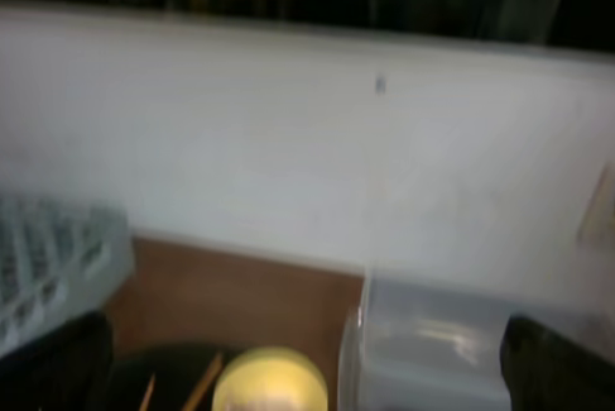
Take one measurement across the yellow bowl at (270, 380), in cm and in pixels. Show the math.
Real size ≈ 11.4 cm
Opposite edges: (219, 379), (322, 379)
Size in pixels = 322 − 219 = 103 px
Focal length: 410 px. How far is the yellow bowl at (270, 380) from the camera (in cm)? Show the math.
Distance = focal length × real size ÷ size in pixels = 410 × 11.4 ÷ 103 = 45.4 cm
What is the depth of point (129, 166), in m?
0.740
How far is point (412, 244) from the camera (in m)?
0.699
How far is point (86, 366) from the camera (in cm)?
8.4
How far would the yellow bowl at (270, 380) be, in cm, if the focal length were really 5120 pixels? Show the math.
Distance = focal length × real size ÷ size in pixels = 5120 × 11.4 ÷ 103 = 566.7 cm
